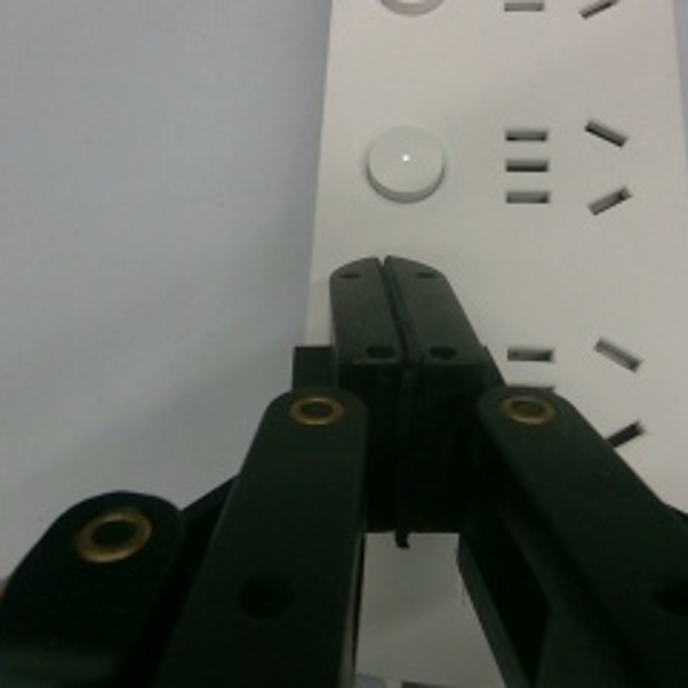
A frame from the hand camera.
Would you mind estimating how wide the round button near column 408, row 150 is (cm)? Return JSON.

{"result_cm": 1.4}

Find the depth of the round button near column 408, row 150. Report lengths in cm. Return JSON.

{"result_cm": 11.9}

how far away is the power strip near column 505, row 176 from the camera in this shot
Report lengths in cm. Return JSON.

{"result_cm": 11.7}

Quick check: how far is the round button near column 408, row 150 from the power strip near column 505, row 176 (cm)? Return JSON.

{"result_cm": 1.9}

